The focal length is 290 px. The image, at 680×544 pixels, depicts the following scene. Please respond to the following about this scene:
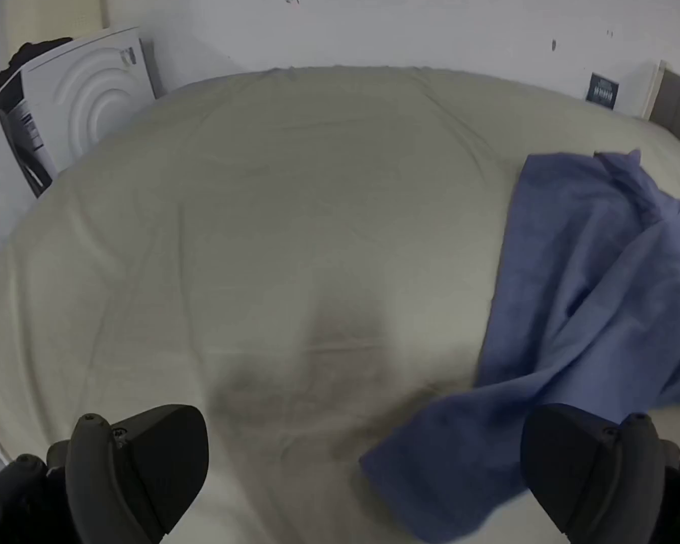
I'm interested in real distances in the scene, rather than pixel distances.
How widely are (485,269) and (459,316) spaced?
51 mm

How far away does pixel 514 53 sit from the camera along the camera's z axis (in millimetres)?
721

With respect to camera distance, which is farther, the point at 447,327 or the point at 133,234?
the point at 133,234

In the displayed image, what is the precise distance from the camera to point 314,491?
0.412ft

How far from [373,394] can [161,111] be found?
0.847 meters

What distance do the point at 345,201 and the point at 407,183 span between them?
0.071 m

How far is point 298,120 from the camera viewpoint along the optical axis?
0.414 m

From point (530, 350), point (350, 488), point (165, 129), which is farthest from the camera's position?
point (165, 129)

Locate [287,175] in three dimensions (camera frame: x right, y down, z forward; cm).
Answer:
(-6.0, -10.8, 30.8)

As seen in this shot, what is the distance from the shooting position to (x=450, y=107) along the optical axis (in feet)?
1.459

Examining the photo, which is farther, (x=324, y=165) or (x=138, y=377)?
(x=324, y=165)

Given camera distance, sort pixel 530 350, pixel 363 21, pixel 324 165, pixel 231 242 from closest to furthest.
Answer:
1. pixel 530 350
2. pixel 231 242
3. pixel 324 165
4. pixel 363 21

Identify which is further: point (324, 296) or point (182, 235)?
point (182, 235)

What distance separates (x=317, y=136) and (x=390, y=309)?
11.18 inches

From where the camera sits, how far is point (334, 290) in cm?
20.7

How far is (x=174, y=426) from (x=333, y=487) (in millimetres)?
102

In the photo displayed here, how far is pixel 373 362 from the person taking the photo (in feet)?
0.560

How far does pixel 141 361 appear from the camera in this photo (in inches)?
7.13

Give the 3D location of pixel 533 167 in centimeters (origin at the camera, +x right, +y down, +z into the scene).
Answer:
(23.1, -12.7, 27.9)

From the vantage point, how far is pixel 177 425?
69 millimetres

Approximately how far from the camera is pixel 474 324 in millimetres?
179

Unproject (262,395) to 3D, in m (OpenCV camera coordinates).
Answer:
(-0.048, 0.075, 0.163)

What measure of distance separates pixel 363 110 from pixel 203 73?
37.15 inches
